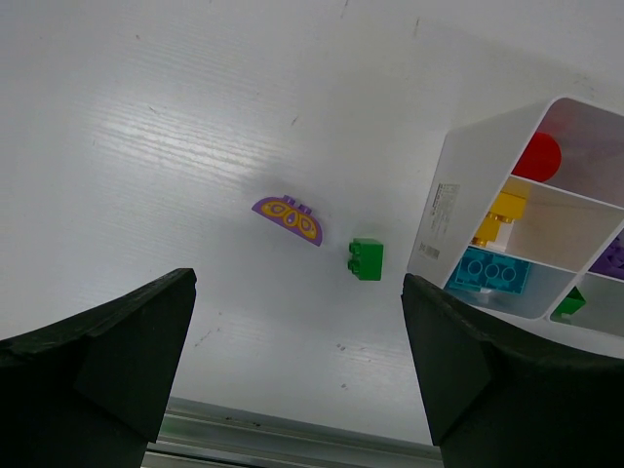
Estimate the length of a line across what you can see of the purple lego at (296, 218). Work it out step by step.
True span: about 5.3 cm
Opposite edges: (262, 199), (320, 231)
Apparent span = sqrt((320 - 262)^2 + (231 - 199)^2) = 66 px
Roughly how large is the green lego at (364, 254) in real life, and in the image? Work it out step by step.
True span: about 3.5 cm
Opposite edges: (363, 280), (366, 239)
Apparent span = sqrt((366 - 363)^2 + (280 - 239)^2) = 41 px
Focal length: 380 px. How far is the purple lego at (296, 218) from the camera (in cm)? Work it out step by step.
Distance = focal length * true span / apparent span = 380 * 5.3 / 66 = 30.5 cm
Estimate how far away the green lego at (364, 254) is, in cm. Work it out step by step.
Distance = focal length * true span / apparent span = 380 * 3.5 / 41 = 32.4 cm
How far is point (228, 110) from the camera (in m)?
0.321
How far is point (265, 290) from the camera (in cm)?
34.8
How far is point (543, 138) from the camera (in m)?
0.285
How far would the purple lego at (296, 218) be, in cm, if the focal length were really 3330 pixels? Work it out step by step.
Distance = focal length * true span / apparent span = 3330 * 5.3 / 66 = 267.4 cm
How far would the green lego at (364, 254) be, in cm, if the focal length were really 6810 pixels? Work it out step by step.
Distance = focal length * true span / apparent span = 6810 * 3.5 / 41 = 581.3 cm
